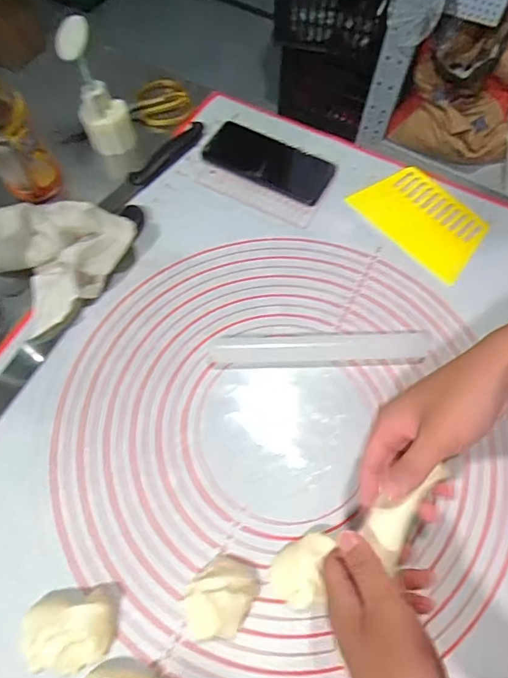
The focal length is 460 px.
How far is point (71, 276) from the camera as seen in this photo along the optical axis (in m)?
0.47

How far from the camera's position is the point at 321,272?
0.53 meters

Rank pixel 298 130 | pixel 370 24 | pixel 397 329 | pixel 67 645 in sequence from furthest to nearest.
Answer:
pixel 370 24, pixel 298 130, pixel 397 329, pixel 67 645

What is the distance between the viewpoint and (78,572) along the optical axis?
40.7cm

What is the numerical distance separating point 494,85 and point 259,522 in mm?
1492

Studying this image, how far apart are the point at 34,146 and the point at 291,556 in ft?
1.64

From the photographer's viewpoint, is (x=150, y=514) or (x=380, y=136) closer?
(x=150, y=514)

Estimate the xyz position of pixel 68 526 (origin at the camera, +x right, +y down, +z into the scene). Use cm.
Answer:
(-16.9, 17.2, 42.3)

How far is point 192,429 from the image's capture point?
461 mm

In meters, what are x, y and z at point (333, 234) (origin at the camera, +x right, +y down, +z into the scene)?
(0.095, -0.126, 0.554)

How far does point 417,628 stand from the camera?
0.27 meters

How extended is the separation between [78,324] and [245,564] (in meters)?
0.30

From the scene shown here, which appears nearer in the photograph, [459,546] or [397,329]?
[459,546]

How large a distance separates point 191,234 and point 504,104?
1.39 metres

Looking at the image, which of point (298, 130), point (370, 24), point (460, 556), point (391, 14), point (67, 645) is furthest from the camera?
point (370, 24)

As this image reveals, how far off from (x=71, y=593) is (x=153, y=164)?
18.64 inches

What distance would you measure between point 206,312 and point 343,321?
5.92 inches

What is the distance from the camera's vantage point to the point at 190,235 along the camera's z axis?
1.791ft

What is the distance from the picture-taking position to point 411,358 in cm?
48.4

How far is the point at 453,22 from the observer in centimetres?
116.0

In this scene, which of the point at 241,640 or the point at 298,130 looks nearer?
the point at 241,640

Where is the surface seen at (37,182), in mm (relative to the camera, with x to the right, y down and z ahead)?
(-256, -185, 544)

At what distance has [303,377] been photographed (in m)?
0.48
